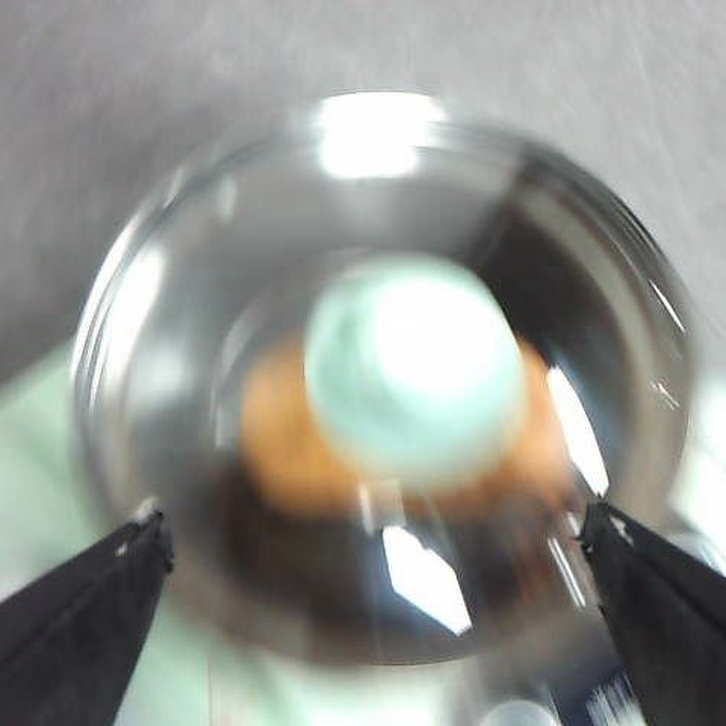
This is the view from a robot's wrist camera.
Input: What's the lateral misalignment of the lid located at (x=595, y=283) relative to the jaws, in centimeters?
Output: Right: 5.9 centimeters.
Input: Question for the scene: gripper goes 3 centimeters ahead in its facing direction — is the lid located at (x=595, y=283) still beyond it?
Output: Yes.
